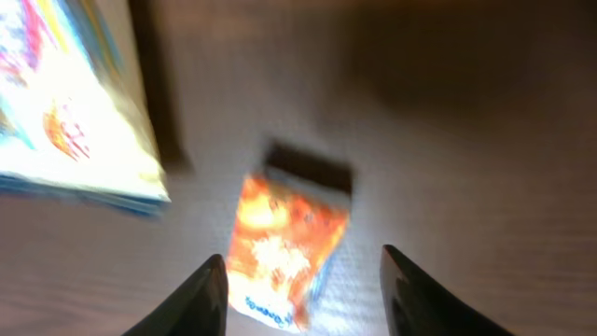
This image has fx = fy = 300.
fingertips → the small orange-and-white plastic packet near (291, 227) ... 4.5 cm
